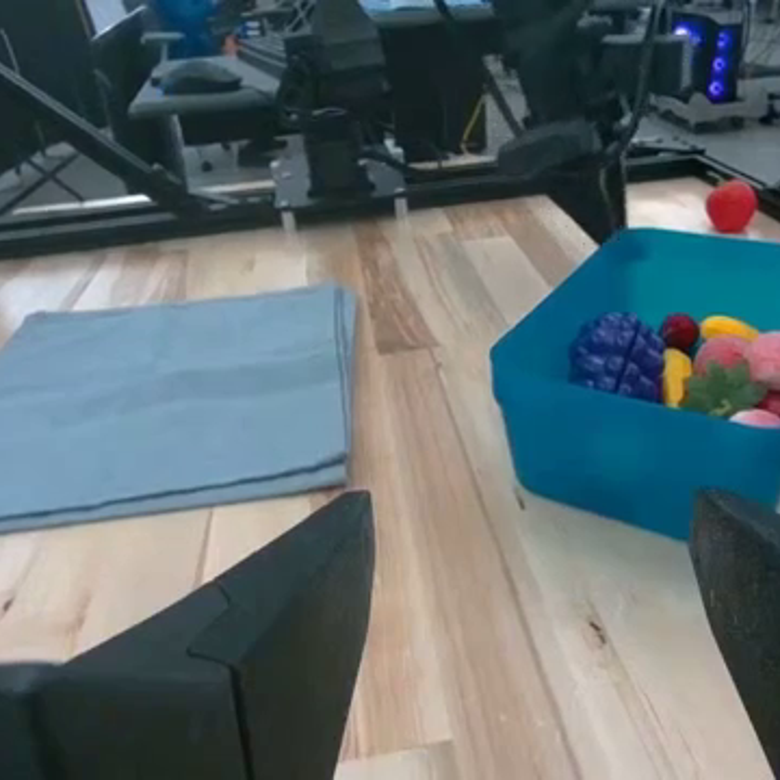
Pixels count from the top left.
fingers closest to the pink ball @ column 778, row 360 or the grey cloth @ column 148, row 410: the pink ball
